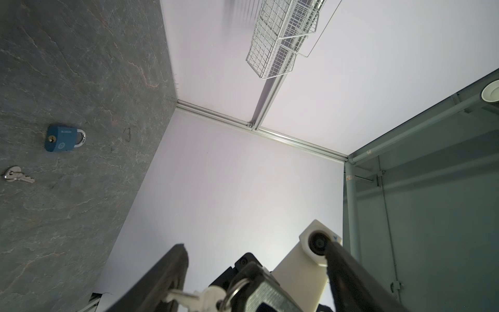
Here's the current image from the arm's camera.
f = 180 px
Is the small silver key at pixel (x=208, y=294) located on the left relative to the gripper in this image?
Yes.
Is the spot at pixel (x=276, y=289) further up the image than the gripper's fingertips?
No.
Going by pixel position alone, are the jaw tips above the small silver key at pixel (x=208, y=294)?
Yes.
